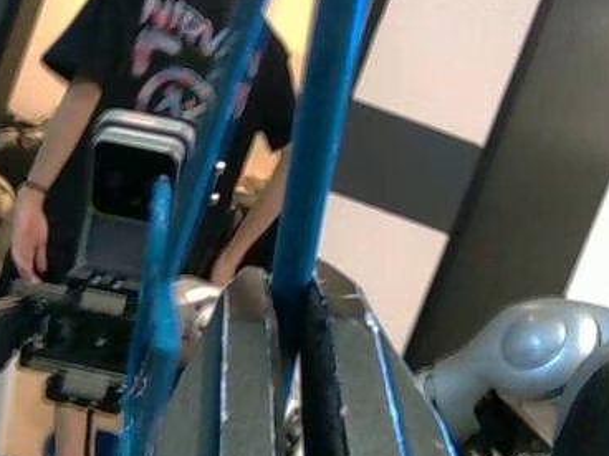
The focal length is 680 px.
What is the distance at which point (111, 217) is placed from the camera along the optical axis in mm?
290

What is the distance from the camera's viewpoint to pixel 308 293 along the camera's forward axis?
93mm

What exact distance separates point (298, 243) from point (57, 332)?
22.2 centimetres

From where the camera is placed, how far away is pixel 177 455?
0.072 m

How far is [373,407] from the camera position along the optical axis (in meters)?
0.075

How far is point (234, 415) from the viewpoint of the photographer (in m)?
0.073

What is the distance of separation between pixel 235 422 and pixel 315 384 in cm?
1.3

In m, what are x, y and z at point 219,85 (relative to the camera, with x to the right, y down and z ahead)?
(-0.020, -0.033, 0.151)

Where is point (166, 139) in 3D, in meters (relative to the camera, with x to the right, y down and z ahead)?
(-0.060, -0.038, 0.284)

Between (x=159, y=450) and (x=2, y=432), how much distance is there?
868 millimetres

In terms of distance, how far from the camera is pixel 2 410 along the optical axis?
2.709 ft

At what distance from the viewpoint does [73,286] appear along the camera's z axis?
0.287m

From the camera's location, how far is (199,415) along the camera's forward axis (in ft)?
0.245

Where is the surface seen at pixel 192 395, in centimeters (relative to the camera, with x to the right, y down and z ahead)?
(-1.3, 2.0, 7.8)

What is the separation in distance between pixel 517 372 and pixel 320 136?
0.981 ft

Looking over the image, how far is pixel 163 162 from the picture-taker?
28.5 centimetres
